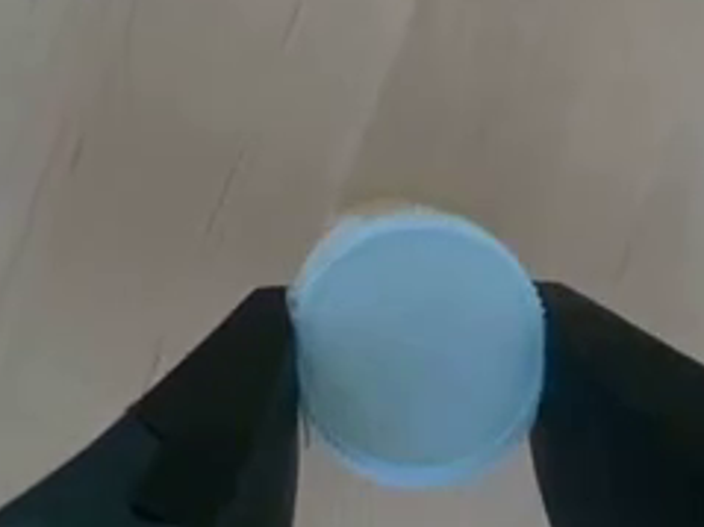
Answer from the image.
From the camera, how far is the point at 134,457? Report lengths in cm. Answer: 6.8cm.
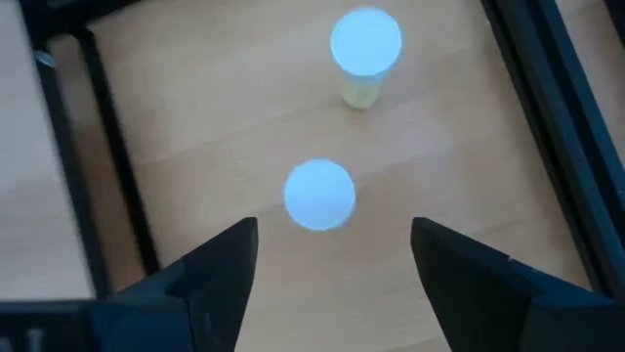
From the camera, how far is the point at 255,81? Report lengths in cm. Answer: 18.4cm.
